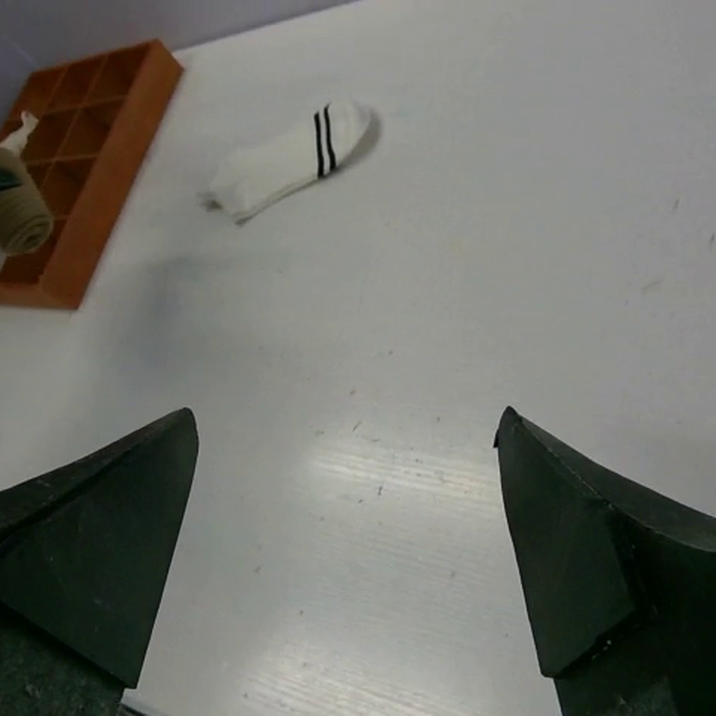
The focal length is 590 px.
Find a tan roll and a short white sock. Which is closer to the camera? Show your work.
Tan roll: at (14, 215), depth ≈ 46.3 cm
Short white sock: at (255, 178), depth ≈ 58.0 cm
Compare the depths: 46.3 < 58.0
Closer: tan roll
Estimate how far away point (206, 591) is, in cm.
43.1
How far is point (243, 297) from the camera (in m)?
0.529
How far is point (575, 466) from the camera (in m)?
0.105
